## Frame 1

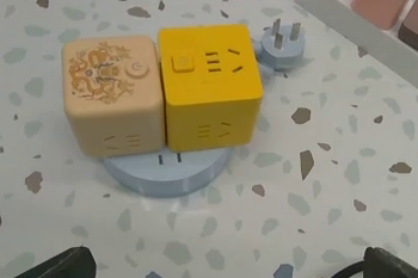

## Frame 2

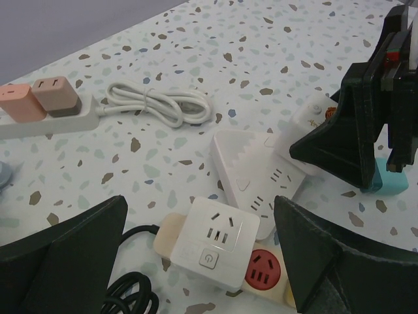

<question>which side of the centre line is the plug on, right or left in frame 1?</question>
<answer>right</answer>
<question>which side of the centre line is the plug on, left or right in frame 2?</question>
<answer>left</answer>
